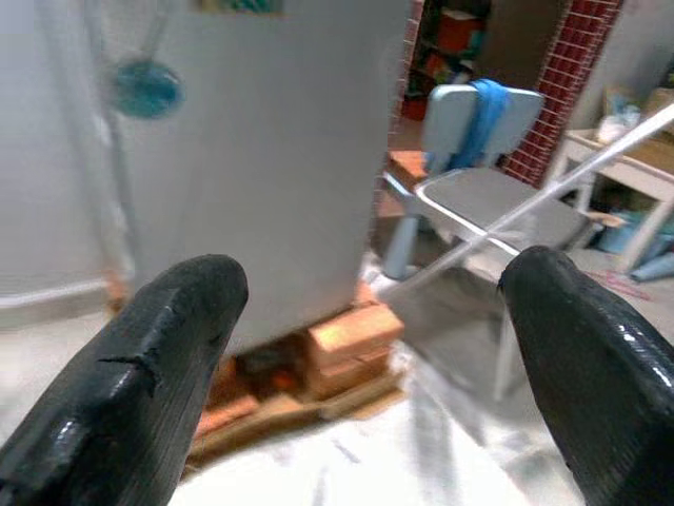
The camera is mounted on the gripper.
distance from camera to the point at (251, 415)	34.8 inches.
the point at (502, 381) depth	40.1 inches.
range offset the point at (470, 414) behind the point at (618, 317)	36.9 inches.
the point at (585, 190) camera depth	44.1 inches.
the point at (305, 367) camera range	37.9 inches.
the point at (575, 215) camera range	42.3 inches.
